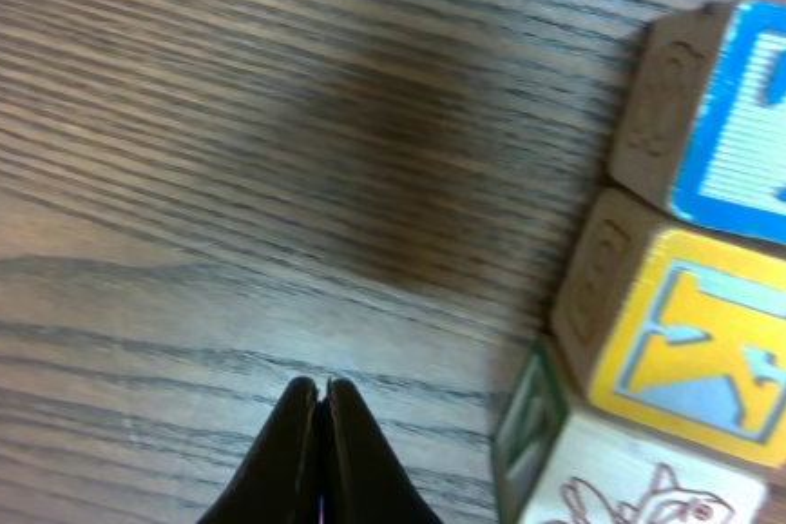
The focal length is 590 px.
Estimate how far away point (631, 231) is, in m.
0.089
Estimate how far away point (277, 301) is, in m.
0.128
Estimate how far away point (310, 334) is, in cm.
12.8
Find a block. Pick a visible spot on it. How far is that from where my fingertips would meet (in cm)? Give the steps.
Where the fingertips would meet: pixel (318, 411), depth ≈ 9.5 cm
Block: pixel (761, 136), depth ≈ 7.6 cm
Ahead = object depth - fingertip depth = 7.6 - 9.5 = -1.9 cm
Right of the fingertips ≈ 5.8 cm
Down from the fingertips ≈ -4.2 cm
Straight-line distance = sqrt(ahead^2 + right^2 + down^2) = sqrt((-1.9)^2 + 5.8^2 + (-4.2)^2) = 7.4 cm
